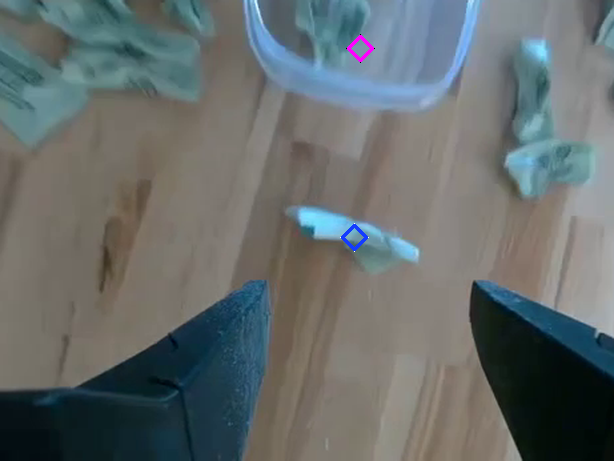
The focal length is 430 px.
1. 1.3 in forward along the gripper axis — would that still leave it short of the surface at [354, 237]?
Yes
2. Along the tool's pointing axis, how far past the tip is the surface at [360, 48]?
About 5 in
